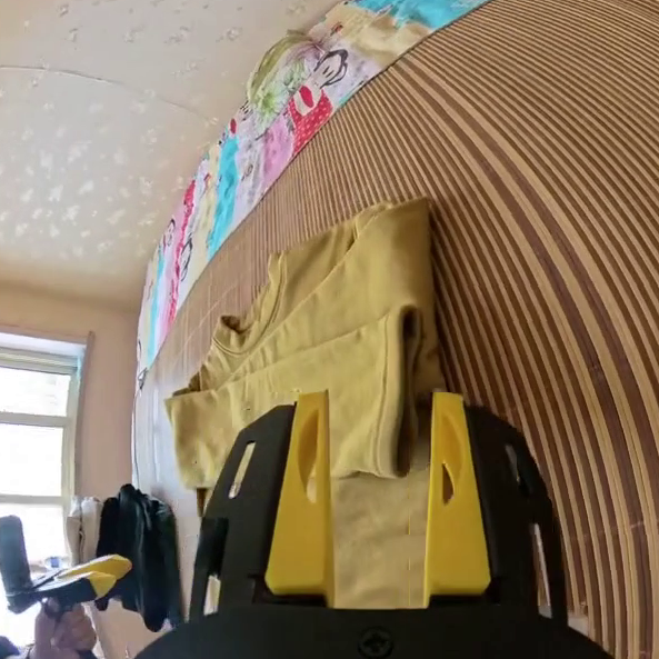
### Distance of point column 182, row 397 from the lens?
50.2 cm, roughly.

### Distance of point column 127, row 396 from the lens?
156.2 cm, roughly.

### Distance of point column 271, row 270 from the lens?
39.3 cm, roughly.

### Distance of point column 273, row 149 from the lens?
66.8 cm, roughly.

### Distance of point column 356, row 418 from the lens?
22.5 cm, roughly.

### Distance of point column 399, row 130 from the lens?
31.9 cm, roughly.

